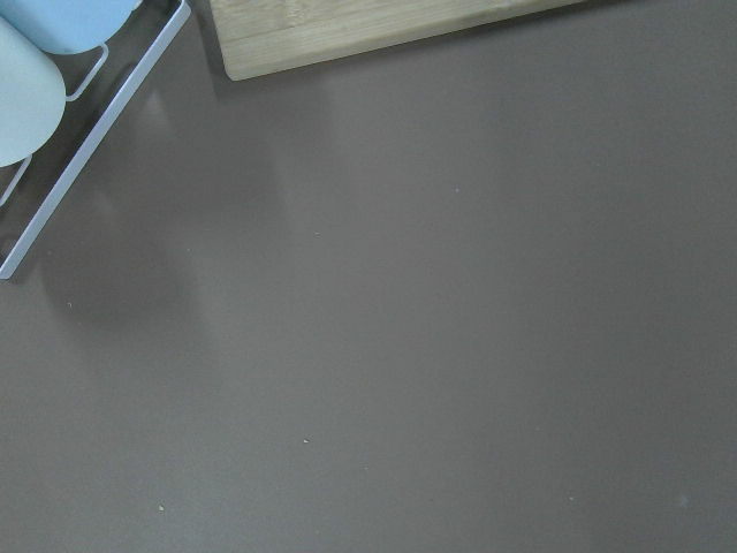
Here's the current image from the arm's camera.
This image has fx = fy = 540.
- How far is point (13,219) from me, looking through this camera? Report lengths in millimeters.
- 363 millimeters
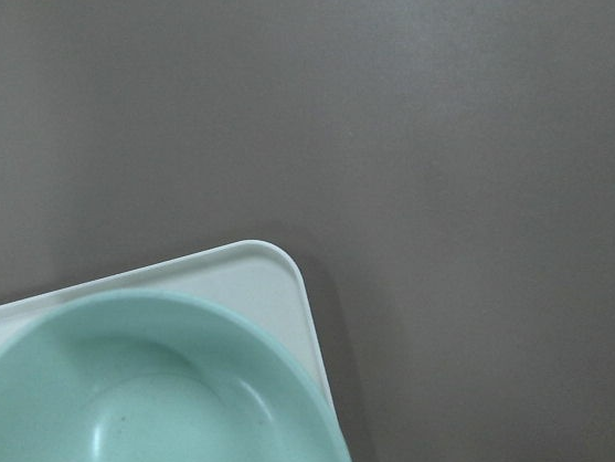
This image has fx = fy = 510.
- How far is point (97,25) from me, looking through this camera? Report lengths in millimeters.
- 370 millimeters
